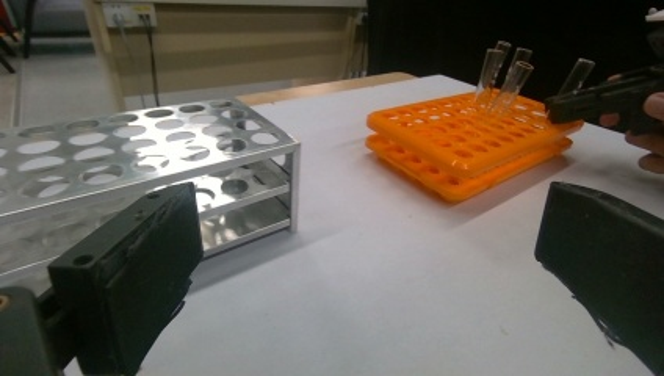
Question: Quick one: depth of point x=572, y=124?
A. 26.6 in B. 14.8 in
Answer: B

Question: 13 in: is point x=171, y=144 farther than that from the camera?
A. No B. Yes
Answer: A

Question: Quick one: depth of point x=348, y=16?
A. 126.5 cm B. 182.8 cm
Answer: B

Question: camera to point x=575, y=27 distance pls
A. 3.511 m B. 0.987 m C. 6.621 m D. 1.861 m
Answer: B

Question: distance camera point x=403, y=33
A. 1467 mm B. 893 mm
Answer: A

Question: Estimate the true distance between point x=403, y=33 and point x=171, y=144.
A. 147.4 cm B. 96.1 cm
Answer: A

